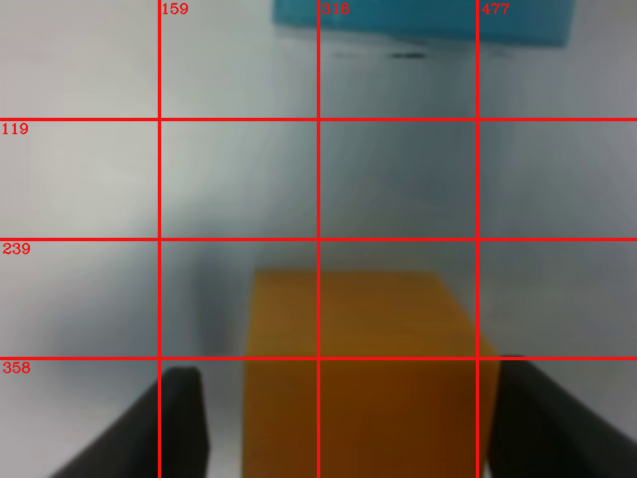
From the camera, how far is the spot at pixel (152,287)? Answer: 12.5 cm
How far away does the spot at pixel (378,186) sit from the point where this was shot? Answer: 12.5 cm
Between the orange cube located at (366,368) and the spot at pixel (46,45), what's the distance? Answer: 8.2 cm
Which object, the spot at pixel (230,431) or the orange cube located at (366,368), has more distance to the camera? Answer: The spot at pixel (230,431)
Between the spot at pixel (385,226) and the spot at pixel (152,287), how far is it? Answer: 5.0 cm
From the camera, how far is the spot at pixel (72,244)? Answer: 12.1 cm
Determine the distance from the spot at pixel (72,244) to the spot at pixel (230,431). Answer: 5.3 cm
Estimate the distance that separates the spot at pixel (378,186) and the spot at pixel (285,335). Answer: 4.3 cm
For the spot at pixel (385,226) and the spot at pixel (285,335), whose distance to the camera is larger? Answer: The spot at pixel (385,226)
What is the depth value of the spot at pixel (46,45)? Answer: 11.2 cm
